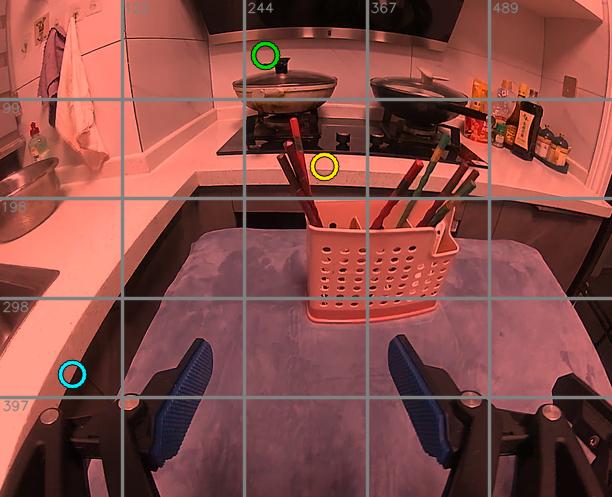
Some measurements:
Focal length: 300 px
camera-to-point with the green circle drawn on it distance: 997 mm
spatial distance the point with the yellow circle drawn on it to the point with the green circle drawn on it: 680 mm
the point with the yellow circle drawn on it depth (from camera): 673 mm
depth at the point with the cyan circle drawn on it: 266 mm
